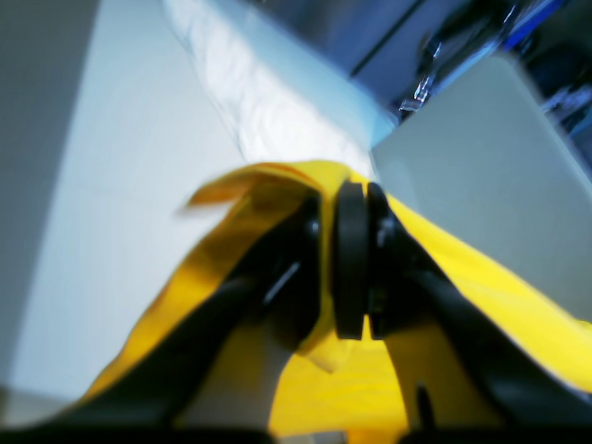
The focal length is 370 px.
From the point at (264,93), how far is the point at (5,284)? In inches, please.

24.7 inches

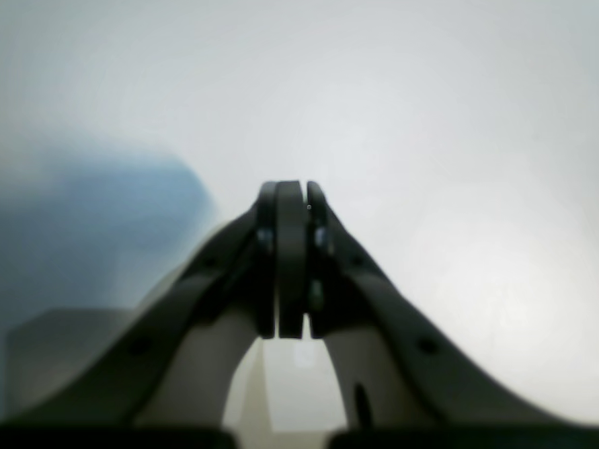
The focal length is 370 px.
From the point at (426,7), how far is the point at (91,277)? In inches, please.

7.6 inches

